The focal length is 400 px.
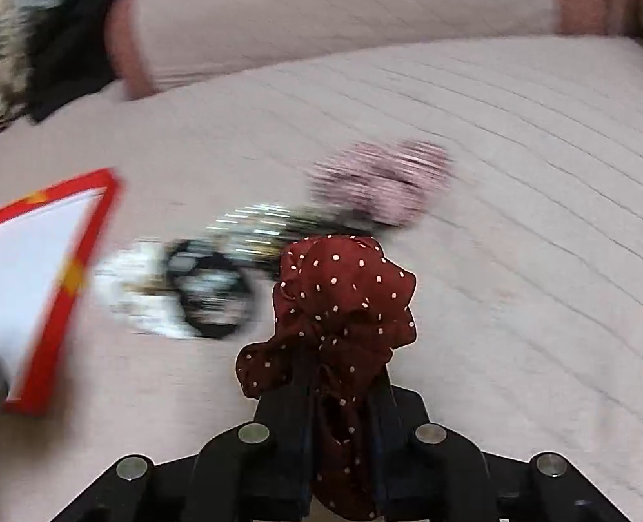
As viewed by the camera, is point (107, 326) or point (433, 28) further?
point (433, 28)

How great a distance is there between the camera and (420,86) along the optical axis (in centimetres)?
37.0

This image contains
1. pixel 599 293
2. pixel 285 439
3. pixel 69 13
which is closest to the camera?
pixel 285 439

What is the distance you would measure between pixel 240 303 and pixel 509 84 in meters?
0.33

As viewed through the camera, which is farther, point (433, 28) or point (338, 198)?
point (433, 28)

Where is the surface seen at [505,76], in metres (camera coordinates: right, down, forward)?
(0.194, -0.196, 0.355)

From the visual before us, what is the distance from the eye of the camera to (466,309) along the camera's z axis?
0.22 m

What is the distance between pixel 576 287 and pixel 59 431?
0.36m

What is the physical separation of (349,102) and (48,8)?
73.3cm

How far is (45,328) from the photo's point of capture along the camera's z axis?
254 mm

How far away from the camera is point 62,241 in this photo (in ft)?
1.14

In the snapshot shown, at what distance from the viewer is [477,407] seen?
0.593 ft

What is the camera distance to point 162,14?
1.611 ft

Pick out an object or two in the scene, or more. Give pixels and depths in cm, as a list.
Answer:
- black-and-white scrunchie (209, 289): 24.4 cm
- pink scrunchie (384, 180): 25.5 cm
- pink bolster pillow (342, 2): 44.8 cm
- dark red polka-dot scrunchie (345, 305): 12.1 cm

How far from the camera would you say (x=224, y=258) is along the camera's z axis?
0.826 feet

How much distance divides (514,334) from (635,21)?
0.55m

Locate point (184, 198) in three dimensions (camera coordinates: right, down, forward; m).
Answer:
(-0.127, -0.057, 0.348)

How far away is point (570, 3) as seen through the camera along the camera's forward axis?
1.232 ft
